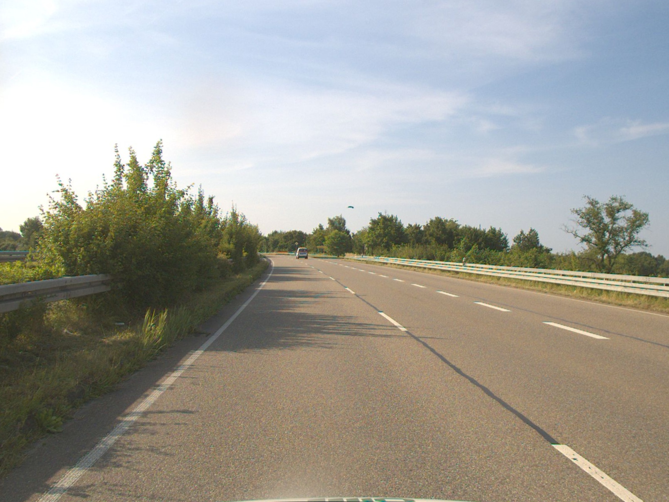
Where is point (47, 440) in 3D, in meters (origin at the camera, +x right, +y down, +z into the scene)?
(-2.35, 1.47, 5.49)

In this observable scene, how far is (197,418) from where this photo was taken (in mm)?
6329

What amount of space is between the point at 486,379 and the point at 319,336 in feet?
15.3

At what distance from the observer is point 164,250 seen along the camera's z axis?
13975 mm

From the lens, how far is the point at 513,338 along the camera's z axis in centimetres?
1271

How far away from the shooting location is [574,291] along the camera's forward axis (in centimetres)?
2643

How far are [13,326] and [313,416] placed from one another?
3.89 metres

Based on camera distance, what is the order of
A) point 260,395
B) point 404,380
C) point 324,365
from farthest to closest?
point 324,365, point 404,380, point 260,395

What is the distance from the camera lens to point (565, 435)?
585 cm

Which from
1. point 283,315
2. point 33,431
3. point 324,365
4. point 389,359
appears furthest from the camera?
point 283,315

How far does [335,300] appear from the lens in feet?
71.8

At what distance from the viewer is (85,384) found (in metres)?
6.98

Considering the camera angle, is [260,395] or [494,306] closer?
[260,395]

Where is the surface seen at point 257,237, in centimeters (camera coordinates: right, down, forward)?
(-633, -103, 5567)

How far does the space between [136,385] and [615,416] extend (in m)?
5.17

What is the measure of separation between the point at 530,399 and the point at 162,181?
431 inches

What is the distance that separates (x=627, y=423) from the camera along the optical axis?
21.0ft

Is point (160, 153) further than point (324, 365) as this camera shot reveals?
Yes

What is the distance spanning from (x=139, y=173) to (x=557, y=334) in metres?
9.13

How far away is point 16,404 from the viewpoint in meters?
5.60

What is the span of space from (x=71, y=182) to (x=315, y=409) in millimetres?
7441

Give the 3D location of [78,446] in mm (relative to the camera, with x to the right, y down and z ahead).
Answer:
(-2029, 1476, 5325)

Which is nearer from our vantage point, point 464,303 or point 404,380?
point 404,380
